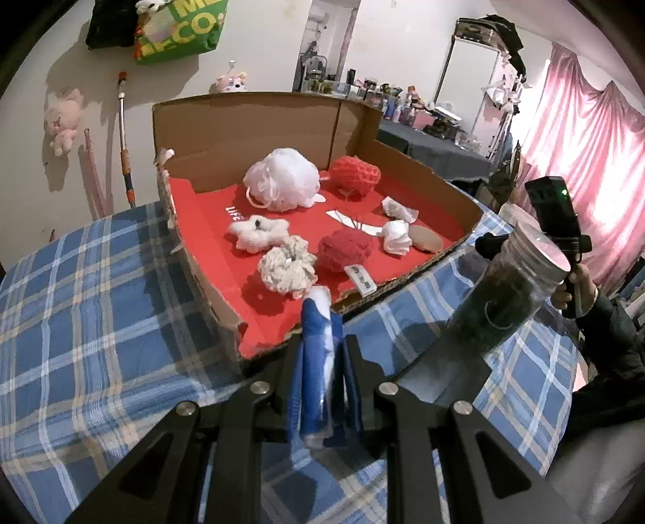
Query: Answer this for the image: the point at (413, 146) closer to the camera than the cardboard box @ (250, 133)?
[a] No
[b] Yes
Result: a
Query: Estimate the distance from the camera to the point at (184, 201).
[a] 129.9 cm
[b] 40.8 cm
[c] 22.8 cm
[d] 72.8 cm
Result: c
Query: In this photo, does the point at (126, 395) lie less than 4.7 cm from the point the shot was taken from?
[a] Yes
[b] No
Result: b
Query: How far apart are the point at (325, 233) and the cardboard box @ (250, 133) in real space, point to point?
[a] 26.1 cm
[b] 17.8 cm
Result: b
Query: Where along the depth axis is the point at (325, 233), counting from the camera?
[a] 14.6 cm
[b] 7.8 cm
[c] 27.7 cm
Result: c
